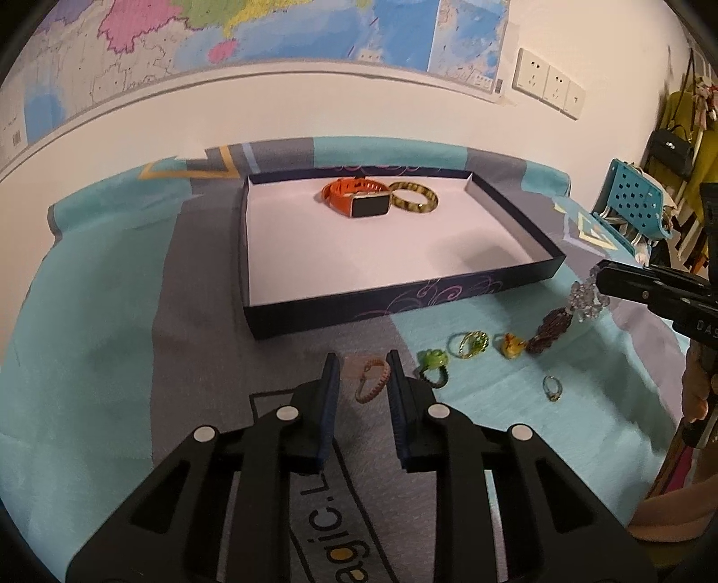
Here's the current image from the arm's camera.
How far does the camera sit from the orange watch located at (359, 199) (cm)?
25.4
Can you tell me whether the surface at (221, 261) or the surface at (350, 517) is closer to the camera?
surface at (350, 517)
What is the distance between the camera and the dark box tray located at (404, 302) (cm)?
18.6
